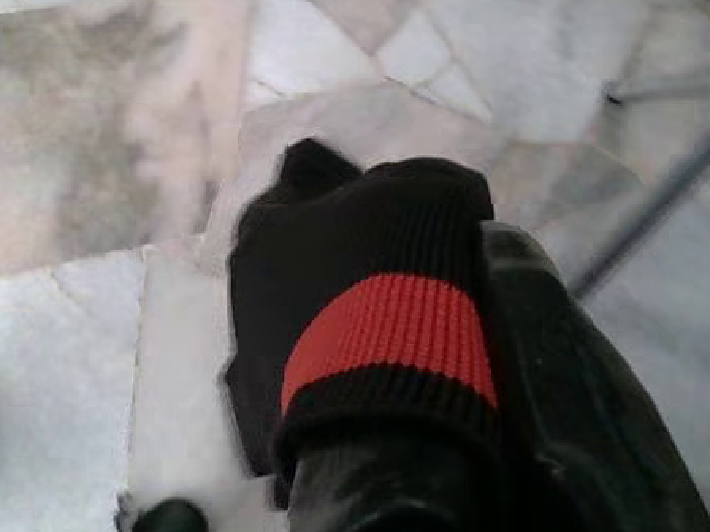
The spot at pixel 276,49 sits 0.755 metres from the camera.
The spot at pixel 111,167 sits 0.683 metres from the camera.
The spot at pixel 151,396 sits 0.629 metres from the camera.
The spot at pixel 10,8 sits 0.712 metres from the camera.
The spot at pixel 677,62 sits 0.863 metres from the camera.
The spot at pixel 124,439 sits 0.616 metres from the camera.
